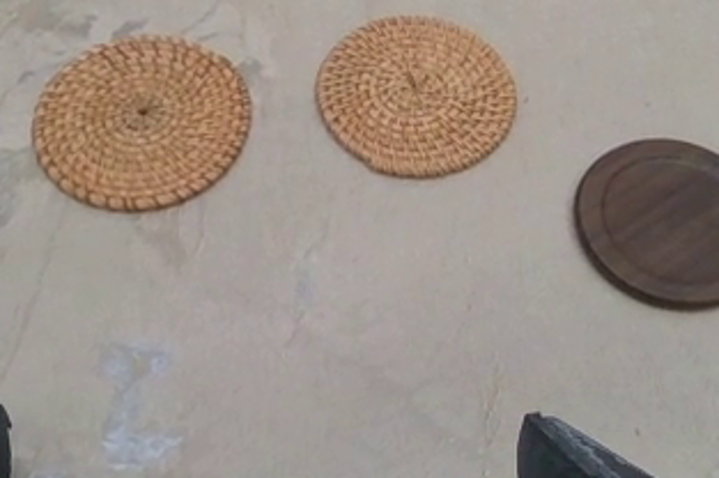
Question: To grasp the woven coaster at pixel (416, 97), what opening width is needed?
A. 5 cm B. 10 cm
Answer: B. 10 cm

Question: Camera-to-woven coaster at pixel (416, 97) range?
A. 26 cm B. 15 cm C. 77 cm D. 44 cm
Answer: D. 44 cm

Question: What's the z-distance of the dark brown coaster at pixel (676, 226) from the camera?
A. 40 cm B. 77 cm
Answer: A. 40 cm

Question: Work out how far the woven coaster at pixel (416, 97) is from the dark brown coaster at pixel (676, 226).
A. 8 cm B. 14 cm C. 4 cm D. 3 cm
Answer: B. 14 cm

